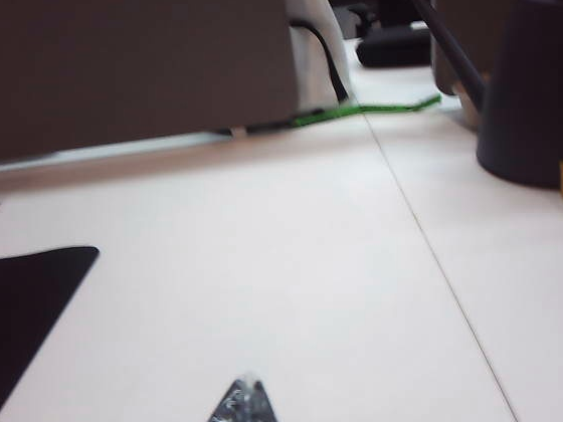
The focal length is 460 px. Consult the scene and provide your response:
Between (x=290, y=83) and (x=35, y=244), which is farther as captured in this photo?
(x=290, y=83)

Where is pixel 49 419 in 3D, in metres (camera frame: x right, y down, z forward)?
(-0.147, 0.133, 0.297)

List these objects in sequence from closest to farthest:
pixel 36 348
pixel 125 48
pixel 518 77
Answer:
pixel 36 348, pixel 518 77, pixel 125 48

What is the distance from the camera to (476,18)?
2.024ft

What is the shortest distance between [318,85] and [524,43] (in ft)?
1.111

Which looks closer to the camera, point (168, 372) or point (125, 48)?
point (168, 372)

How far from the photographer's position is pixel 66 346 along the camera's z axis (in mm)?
355

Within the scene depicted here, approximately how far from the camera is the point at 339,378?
0.951 feet

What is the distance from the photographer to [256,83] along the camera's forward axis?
0.660m

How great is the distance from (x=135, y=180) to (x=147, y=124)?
115 mm

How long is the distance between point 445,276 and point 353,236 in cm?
9.6

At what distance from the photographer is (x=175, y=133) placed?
2.296ft

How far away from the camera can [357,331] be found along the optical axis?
1.055 ft

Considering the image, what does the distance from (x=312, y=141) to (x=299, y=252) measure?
275 millimetres

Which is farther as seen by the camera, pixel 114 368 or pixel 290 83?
pixel 290 83

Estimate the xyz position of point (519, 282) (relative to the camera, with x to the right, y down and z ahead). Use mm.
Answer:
(177, 53, 339)

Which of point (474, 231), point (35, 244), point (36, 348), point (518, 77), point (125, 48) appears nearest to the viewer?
point (36, 348)

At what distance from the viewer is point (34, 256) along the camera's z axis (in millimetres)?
477

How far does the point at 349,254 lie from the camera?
401mm

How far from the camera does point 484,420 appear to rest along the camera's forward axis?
251mm

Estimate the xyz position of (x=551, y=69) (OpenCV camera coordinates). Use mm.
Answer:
(243, -127, 407)

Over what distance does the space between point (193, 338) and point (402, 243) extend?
0.638ft

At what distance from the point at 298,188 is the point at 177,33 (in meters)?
0.287
